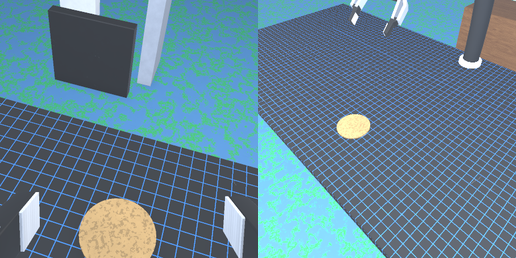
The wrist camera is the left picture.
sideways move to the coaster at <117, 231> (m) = left by 0.019
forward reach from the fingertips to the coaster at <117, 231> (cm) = 24.3
